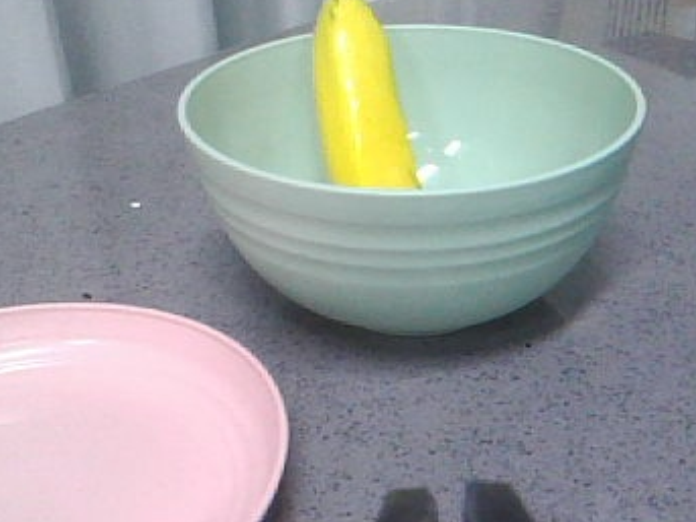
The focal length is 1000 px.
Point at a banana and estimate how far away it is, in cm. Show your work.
Pixel: (356, 96)
Opposite edges: (315, 97), (395, 81)
Size in the image = sqrt((395 - 315)^2 + (97 - 81)^2) = 82 px
Real size ≈ 3.8 cm
Distance from the camera = focal length * real size / size in the image = 1000 * 3.8 / 82 = 46.3 cm
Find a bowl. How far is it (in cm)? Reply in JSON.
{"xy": [522, 122], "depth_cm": 49.9}
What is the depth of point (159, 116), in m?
0.65
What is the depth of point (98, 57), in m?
0.73
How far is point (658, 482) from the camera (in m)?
0.37
